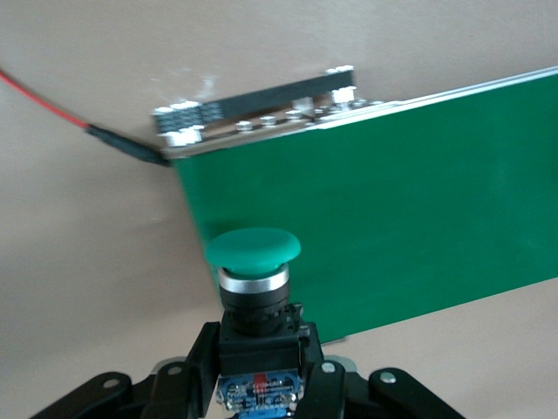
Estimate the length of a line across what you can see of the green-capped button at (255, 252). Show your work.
Real size ≈ 4.0 cm
Edges: (205, 252), (299, 252)
Size in the image = 299 - 205 = 94 px
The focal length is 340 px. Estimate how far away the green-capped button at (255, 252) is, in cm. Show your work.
Depth = focal length · real size / size in the image = 340 · 4.0 / 94 = 14.5 cm
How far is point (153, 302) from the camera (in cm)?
29.0
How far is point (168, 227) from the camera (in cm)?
26.9
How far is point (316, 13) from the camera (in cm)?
23.0
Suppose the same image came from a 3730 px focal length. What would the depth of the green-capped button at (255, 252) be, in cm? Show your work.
Depth = focal length · real size / size in the image = 3730 · 4.0 / 94 = 158.7 cm
